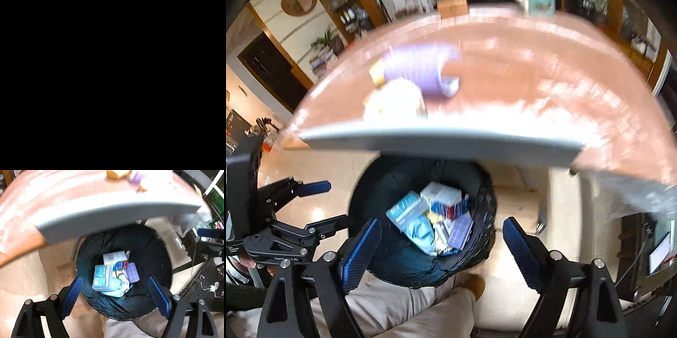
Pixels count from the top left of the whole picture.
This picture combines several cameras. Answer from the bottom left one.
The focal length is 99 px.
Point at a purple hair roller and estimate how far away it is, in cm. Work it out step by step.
Pixel: (132, 273)
Edges: (128, 262), (134, 282)
Span in the image = √((134 - 128)² + (282 - 262)²) = 21 px
Real span ≈ 7.9 cm
Distance = focal length · real span / span in the image = 99 · 7.9 / 21 = 37.2 cm
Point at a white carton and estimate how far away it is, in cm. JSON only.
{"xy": [114, 257], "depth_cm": 33.0}
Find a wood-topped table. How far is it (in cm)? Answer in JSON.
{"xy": [54, 201], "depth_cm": 9.5}
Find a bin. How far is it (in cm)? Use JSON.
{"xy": [157, 251], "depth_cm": 26.6}
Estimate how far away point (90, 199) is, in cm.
10.3
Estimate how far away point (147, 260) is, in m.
0.311
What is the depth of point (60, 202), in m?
0.095
